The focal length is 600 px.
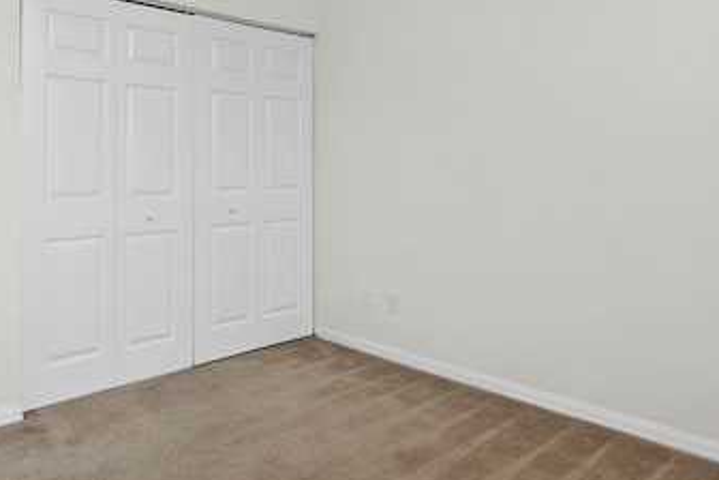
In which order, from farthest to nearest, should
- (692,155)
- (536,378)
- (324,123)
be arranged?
(324,123), (536,378), (692,155)

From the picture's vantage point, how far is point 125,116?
3.15 metres

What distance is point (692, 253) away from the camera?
103 inches

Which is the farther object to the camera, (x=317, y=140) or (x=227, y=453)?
(x=317, y=140)

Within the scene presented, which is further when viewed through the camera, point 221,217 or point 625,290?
point 221,217

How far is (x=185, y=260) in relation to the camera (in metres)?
3.54

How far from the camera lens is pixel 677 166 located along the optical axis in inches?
102

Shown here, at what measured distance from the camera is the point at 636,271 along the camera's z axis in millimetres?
2769

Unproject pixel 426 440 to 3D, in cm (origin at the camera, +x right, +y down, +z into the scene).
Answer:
(29, 86, 276)

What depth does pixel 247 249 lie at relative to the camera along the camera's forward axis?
3.87m

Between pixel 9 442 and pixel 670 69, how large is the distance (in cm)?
324

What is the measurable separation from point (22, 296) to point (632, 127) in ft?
9.67

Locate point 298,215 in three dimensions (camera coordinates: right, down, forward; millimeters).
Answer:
(-428, -183, 4144)

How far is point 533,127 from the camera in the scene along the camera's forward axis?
3026 millimetres

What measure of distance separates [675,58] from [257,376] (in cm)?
263

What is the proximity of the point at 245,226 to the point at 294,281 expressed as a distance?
57 centimetres

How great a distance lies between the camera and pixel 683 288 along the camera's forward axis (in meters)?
2.64

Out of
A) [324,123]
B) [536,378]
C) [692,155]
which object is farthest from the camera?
[324,123]

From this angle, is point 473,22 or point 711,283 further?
point 473,22

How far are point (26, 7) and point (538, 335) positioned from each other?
298 centimetres

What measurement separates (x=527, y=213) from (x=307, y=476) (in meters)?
1.63

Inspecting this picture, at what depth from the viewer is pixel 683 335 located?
2.67 metres

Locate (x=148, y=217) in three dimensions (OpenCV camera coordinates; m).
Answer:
(-1.18, -0.13, 3.33)
